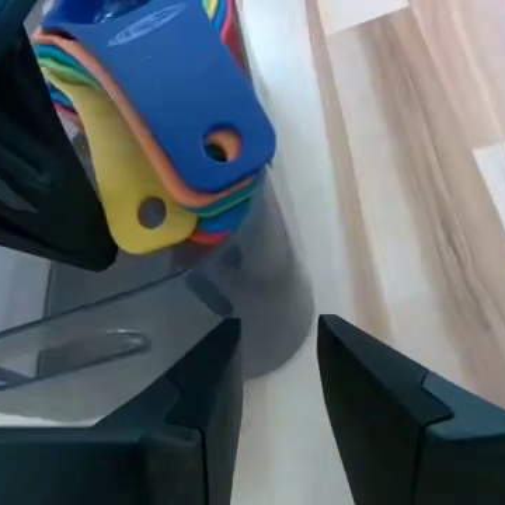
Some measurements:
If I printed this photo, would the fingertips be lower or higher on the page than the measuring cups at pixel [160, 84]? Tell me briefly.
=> The fingertips are lower in the photo.
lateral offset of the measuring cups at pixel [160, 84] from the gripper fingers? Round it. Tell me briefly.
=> From here, 3 centimetres to the left.
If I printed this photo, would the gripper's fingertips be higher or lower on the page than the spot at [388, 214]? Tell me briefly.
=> The gripper's fingertips are lower in the photo.
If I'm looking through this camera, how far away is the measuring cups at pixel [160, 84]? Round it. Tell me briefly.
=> Roughly 13 centimetres from the viewpoint.
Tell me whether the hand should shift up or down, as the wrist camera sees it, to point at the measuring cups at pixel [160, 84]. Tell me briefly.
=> Should be up.
